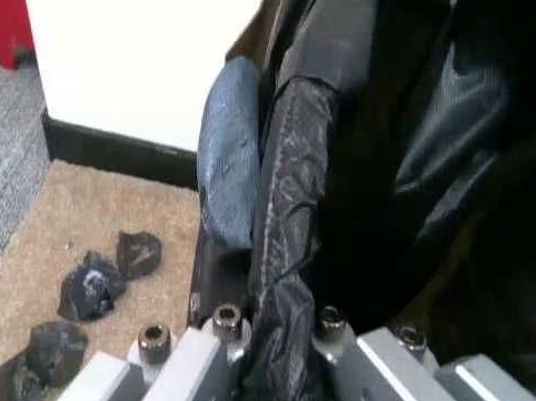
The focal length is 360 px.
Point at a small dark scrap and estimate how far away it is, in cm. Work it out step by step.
Position in the image: (139, 252)
Endpoints: (117, 256), (160, 256)
Span in pixels = 160 - 117 = 43 px
Actual span ~ 5.8 cm
Distance from the camera = focal length * actual span / span in pixels = 360 * 5.8 / 43 = 48.6 cm
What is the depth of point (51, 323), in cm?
42.0
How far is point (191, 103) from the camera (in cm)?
48.8
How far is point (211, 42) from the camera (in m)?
0.437
